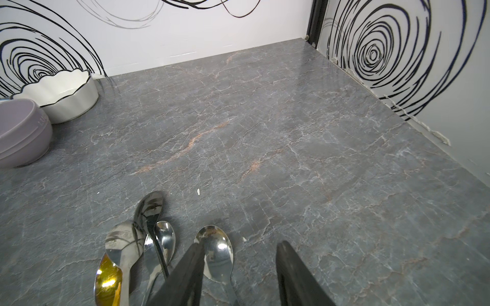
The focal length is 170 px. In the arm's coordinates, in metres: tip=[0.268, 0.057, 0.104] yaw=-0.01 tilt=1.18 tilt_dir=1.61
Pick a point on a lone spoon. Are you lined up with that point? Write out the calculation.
Lone spoon: at (216, 254)
Spot straight below the gripper: (252, 277)
Gap right in the image ≈ -0.037 m
Gap up in the image ≈ 0.018 m
Image right, in the arm's axes = (cos(yaw), sin(yaw)) = (cos(-0.01), sin(-0.01)) = (1.000, -0.010)
Image up, in the arm's axes = (-sin(yaw), cos(yaw)) = (0.010, 1.000)
Move = gap right × image right + gap up × image up = -0.037 × (1.000, -0.010) + 0.018 × (0.010, 1.000) = (-0.037, 0.018) m
New position = tip + move = (0.268, 0.057) + (-0.037, 0.018) = (0.231, 0.075) m
Distance to move = √((-0.037)² + 0.018²) = 0.041 m
Lined up (within 0.02 m)? 0.041 ≥ 0.02, so no
